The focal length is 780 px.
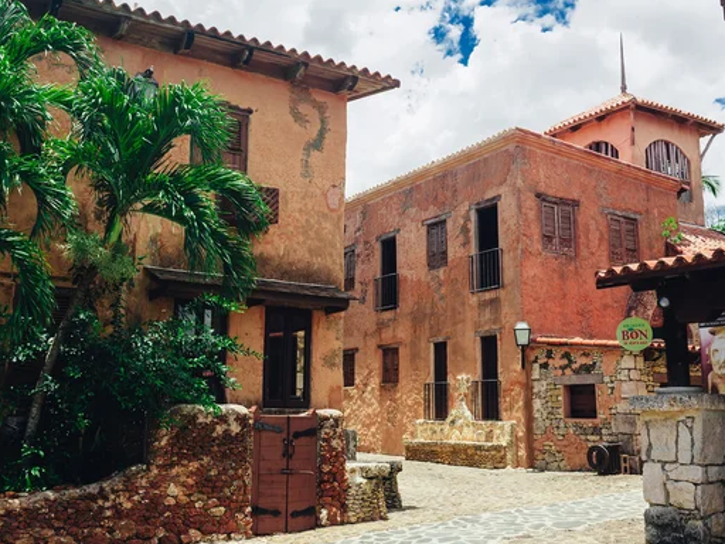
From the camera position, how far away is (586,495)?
43.3ft

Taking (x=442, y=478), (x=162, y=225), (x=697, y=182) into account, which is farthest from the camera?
(x=697, y=182)

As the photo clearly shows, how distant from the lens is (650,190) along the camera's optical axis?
22522 mm

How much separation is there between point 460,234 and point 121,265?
12929mm

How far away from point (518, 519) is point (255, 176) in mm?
6739

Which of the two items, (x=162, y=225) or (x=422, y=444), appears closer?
(x=162, y=225)

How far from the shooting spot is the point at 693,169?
26897mm

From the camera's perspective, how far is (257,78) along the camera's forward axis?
13.4m

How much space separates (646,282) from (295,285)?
5.94 metres

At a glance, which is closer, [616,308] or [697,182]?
[616,308]

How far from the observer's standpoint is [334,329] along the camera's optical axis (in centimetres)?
1351

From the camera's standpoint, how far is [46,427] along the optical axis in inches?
403

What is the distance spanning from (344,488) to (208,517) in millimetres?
2167

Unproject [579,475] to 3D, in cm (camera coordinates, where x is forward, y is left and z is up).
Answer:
(1626, -449, -420)

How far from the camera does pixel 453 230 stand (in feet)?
71.0

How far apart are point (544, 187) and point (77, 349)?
13.4 meters

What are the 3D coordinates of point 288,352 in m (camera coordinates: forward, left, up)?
(12.99, 1.24, -1.33)

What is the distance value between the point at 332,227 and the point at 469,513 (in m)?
5.30

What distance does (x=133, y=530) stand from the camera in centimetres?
972

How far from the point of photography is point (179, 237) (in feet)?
40.4

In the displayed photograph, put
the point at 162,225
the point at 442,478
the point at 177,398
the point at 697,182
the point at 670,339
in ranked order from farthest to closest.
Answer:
the point at 697,182
the point at 442,478
the point at 162,225
the point at 177,398
the point at 670,339

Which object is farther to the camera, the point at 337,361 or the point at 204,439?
the point at 337,361

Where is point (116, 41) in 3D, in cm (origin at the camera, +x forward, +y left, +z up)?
(1221, 385, 361)
